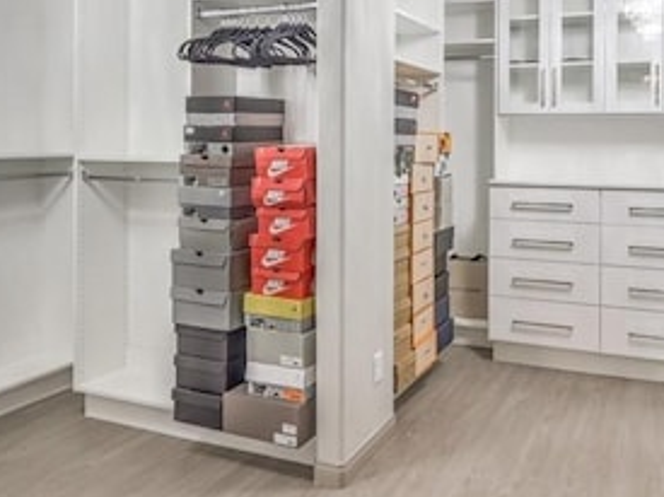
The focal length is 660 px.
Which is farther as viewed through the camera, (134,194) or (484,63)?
(484,63)

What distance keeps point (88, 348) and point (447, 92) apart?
2.62 meters

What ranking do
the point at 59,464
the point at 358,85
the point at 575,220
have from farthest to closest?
the point at 575,220 > the point at 59,464 > the point at 358,85

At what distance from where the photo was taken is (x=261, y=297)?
2.63 metres

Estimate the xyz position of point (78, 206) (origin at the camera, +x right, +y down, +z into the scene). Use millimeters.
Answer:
(-1120, -218, 3208)

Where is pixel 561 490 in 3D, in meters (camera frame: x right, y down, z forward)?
(0.85, 0.87, 2.44)

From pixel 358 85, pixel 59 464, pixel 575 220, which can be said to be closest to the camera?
pixel 358 85

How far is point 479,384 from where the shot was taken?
3.53 m

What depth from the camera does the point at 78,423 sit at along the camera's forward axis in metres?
3.33

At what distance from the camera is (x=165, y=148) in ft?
10.8

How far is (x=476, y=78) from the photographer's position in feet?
13.9

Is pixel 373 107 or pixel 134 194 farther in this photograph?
pixel 134 194

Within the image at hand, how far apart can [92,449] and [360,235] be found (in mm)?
1451

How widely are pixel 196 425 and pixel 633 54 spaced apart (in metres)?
2.89

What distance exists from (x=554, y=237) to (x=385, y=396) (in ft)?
4.47

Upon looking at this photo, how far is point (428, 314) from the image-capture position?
341 cm

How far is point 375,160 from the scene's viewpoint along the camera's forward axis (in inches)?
105

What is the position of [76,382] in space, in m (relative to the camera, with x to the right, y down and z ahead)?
(-1.12, 0.57, 3.30)

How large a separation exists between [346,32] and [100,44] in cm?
140

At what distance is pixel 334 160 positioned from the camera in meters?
2.46

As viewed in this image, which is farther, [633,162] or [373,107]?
[633,162]

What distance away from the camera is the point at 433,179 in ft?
11.1

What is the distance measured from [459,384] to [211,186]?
1.75 metres
